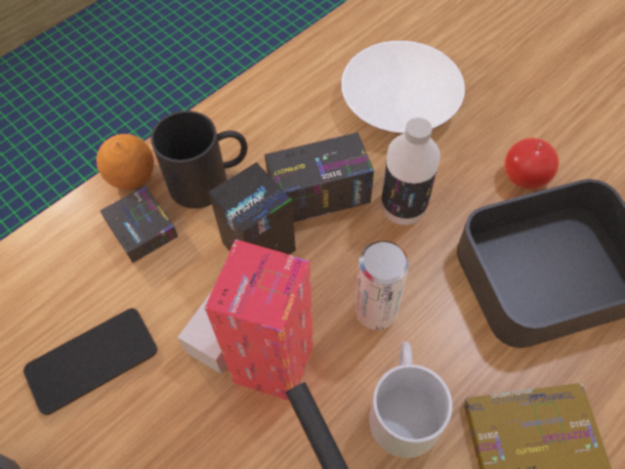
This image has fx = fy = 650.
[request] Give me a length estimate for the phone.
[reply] Best guess, 147 millimeters.
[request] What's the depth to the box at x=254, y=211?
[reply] 741 millimeters from the camera.
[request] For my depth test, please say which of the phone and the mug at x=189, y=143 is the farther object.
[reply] The mug, by depth.
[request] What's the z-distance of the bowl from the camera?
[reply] It's roughly 992 millimeters from the lens.
